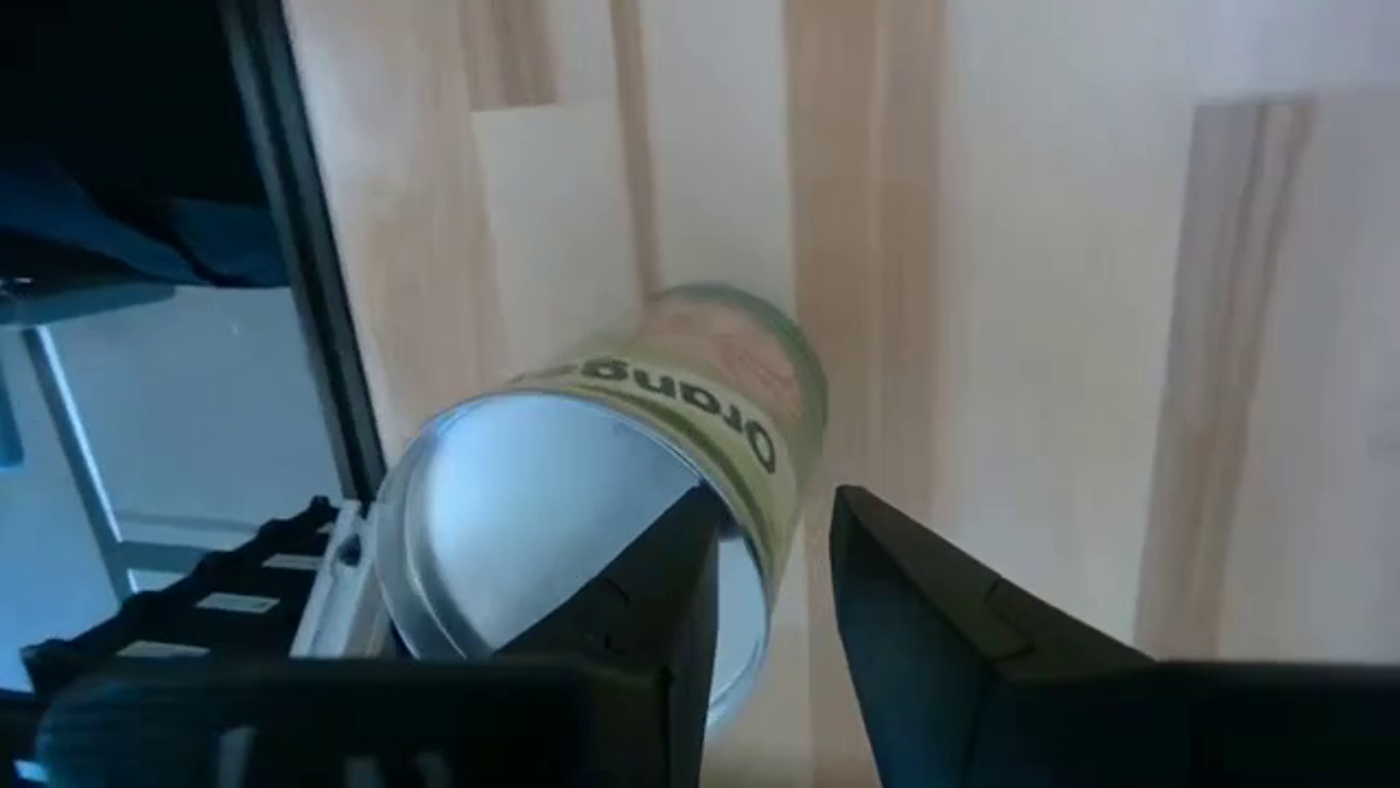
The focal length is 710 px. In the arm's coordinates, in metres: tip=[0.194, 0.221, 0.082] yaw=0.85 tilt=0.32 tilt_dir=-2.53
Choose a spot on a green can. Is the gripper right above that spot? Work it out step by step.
Green can: pixel (679, 403)
Spot straight below the gripper: (779, 520)
Offset right in the picture ≈ -0.014 m
Offset up in the picture ≈ 0.018 m
Picture right, in the arm's axes = (cos(yaw), sin(yaw)) = (cos(0.85), sin(0.85)) = (0.660, 0.751)
Picture up, in the arm's axes = (-sin(yaw), cos(yaw)) = (-0.751, 0.660)
Move = offset right × picture right + offset up × picture up = -0.014 × (0.660, 0.751) + 0.018 × (-0.751, 0.660) = (-0.023, 0.001) m
Target = tip + move = (0.194, 0.221) + (-0.023, 0.001) = (0.171, 0.222) m
Length of the move = √((-0.023)² + 0.001²) = 0.023 m
Lined up (within 0.02 m)? 0.023 ≥ 0.02, so no
